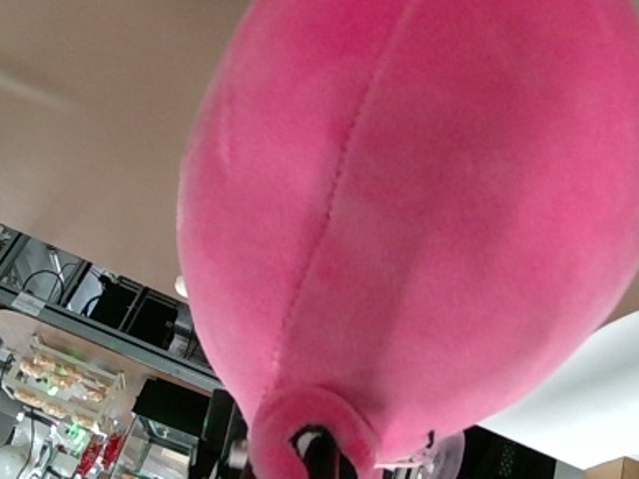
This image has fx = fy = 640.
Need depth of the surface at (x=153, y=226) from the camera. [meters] 1.125 meters.
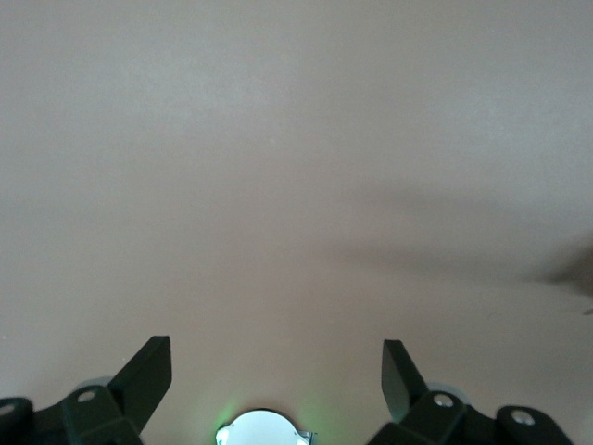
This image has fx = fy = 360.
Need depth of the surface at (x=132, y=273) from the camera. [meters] 0.643 meters.
